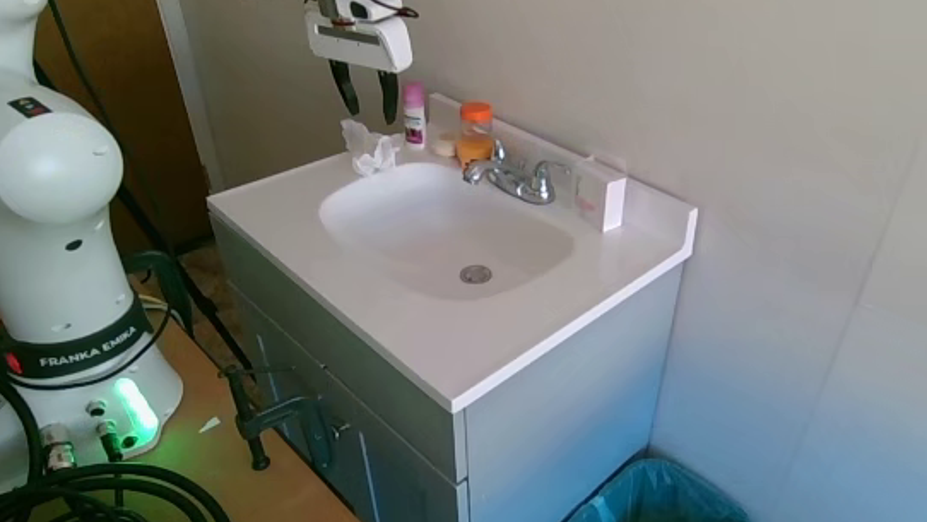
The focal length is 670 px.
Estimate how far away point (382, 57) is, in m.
1.010
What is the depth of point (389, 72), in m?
1.039
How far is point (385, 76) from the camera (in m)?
1.040
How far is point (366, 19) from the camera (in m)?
0.966
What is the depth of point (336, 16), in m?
0.986
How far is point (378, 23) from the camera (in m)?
0.973
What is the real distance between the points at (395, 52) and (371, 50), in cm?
4.8
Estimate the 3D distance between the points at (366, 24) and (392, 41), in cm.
4.3
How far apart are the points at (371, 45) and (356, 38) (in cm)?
3.5
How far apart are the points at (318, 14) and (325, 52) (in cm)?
6.0
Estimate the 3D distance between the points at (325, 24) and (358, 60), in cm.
7.7
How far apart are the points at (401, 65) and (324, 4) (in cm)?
13.8
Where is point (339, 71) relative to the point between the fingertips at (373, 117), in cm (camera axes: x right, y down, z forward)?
-4.8, -6.8, -3.1
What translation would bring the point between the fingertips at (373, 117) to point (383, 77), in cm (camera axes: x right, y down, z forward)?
3.7, -4.2, -8.3
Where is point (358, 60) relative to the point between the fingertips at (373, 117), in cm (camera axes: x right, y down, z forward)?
-0.3, -6.9, -8.1
